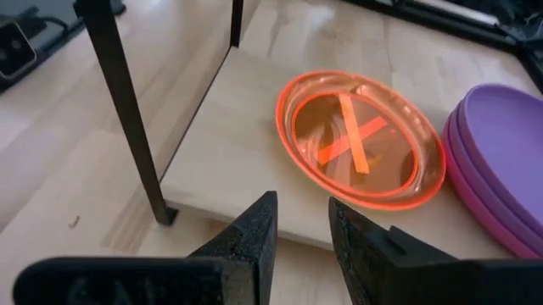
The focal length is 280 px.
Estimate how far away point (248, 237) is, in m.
0.068
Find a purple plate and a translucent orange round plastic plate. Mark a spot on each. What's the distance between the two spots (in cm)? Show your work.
Purple plate: at (501, 113), depth ≈ 29.5 cm
Translucent orange round plastic plate: at (361, 139), depth ≈ 25.3 cm
Offset in the image plane ≈ 16.8 cm
Depth offset = 29.5 − 25.3 = 4.2 cm
Total distance = √(offset in the image plane² + depth offset²) = √(16.8² + 4.2²) = 17.3 cm
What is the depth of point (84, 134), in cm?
25.3
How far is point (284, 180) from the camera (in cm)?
21.5
